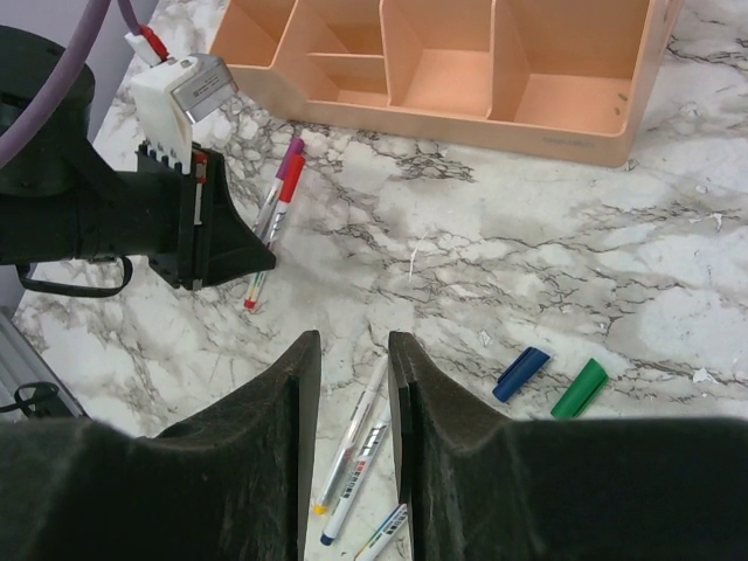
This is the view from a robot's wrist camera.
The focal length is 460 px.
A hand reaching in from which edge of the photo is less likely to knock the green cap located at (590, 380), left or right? Left
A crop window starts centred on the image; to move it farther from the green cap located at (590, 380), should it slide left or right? Left
